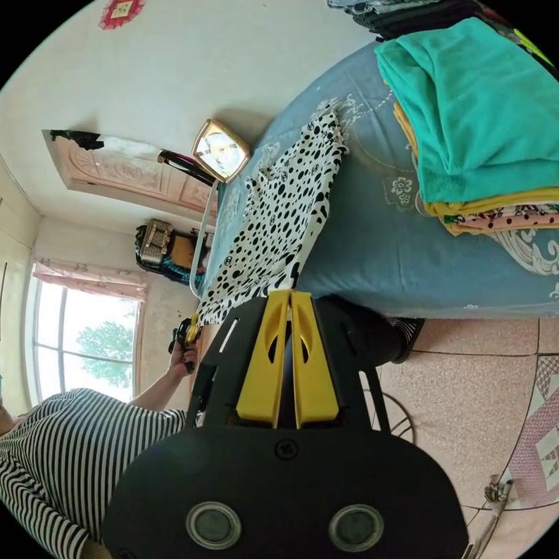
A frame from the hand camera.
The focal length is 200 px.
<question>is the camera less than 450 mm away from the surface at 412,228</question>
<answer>Yes.</answer>
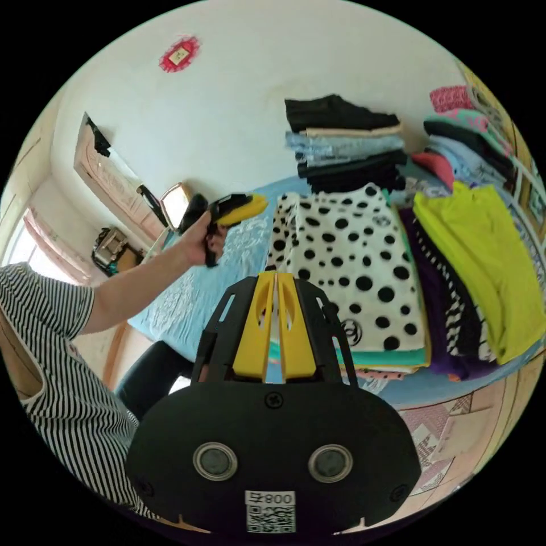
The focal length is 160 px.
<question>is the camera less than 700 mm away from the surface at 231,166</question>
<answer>No.</answer>
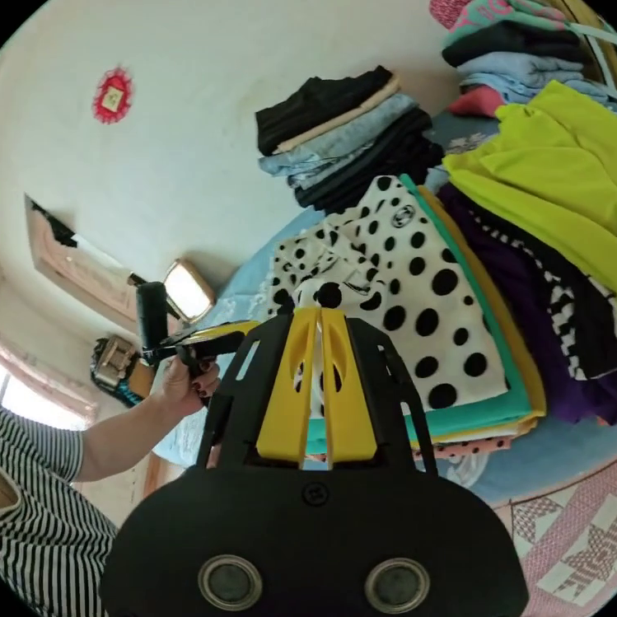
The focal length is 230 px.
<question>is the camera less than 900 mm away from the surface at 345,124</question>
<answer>Yes.</answer>
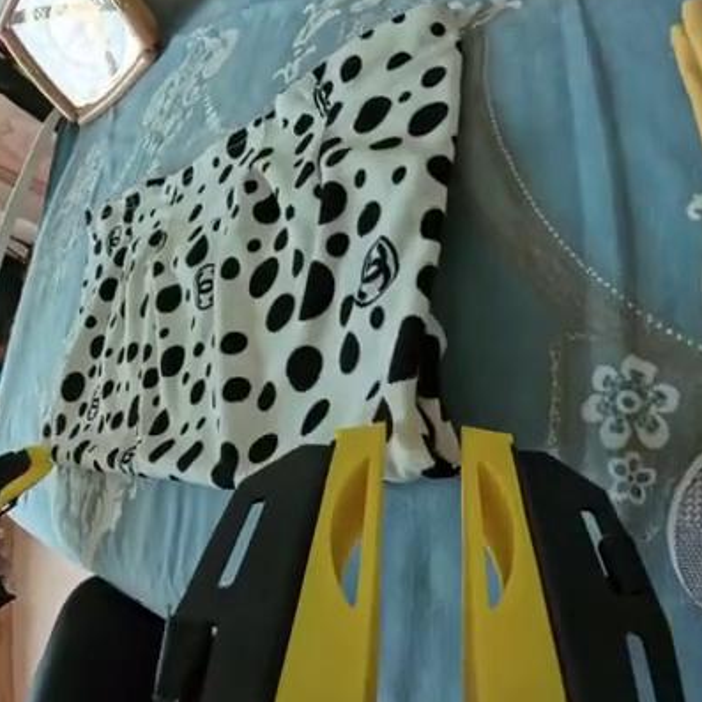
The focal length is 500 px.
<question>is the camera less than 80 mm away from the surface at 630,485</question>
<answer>No.</answer>
